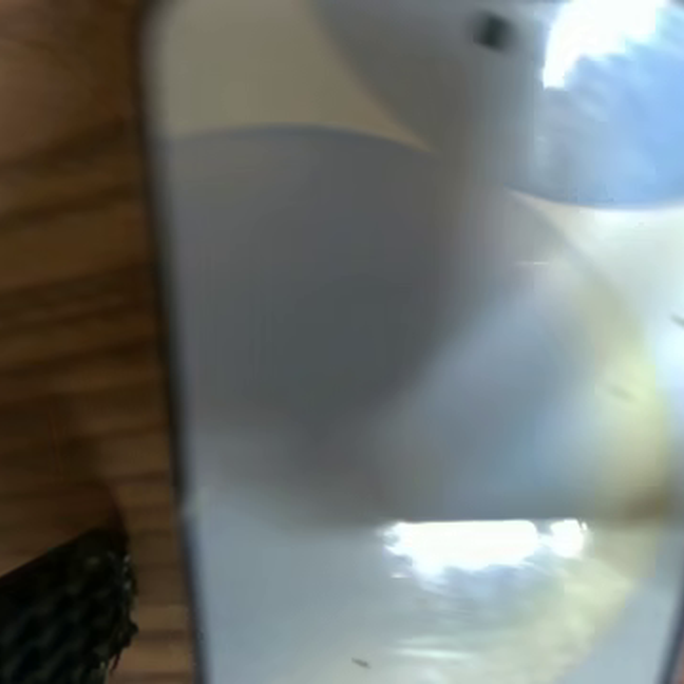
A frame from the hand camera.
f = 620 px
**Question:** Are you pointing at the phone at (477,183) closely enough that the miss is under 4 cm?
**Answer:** nope

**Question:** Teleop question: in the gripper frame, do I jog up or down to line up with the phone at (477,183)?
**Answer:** up

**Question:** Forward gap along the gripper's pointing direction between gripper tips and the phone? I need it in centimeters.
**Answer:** 0.8 cm

